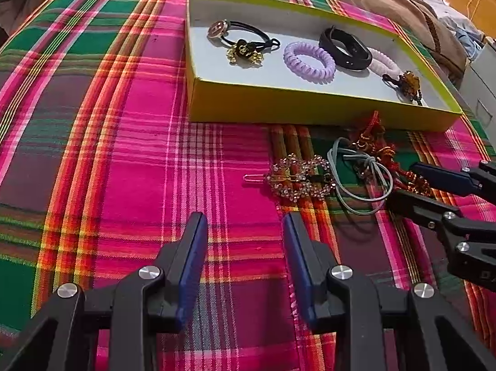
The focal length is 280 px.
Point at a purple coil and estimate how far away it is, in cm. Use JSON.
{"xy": [300, 48], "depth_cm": 25.8}
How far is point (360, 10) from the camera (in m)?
0.439
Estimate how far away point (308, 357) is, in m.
0.104
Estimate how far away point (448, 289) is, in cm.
14.0
